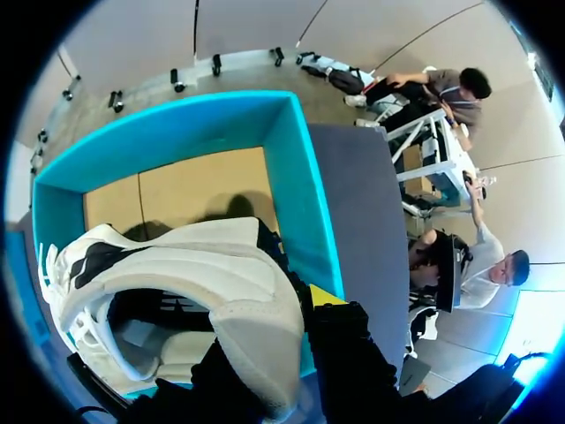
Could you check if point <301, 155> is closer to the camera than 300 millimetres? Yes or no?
Yes
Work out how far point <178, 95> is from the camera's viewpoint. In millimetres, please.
Looks like 873 millimetres.
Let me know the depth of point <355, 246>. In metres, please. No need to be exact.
Looks like 0.35 metres.
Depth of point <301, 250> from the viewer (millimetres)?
Around 224 millimetres.
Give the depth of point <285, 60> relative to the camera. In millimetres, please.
Depth: 1175 millimetres.
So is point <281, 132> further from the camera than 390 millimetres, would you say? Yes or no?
No
